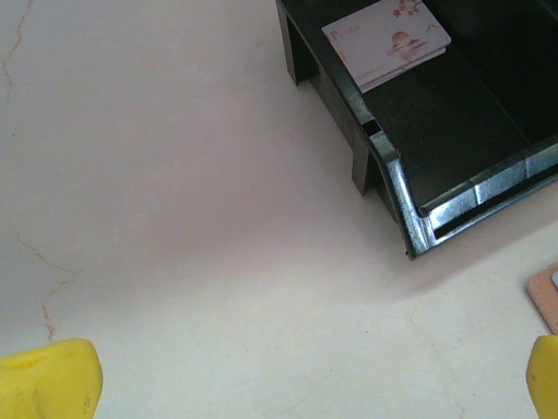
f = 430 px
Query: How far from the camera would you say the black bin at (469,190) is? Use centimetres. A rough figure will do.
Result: It's about 21 cm away.
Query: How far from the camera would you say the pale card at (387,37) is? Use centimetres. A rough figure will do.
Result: It's about 28 cm away.
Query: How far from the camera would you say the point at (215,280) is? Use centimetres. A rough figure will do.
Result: It's about 26 cm away.
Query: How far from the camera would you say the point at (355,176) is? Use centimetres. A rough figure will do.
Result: It's about 26 cm away.
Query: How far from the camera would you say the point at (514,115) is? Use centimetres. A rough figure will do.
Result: It's about 25 cm away.
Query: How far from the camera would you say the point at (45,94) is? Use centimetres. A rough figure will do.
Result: It's about 32 cm away.
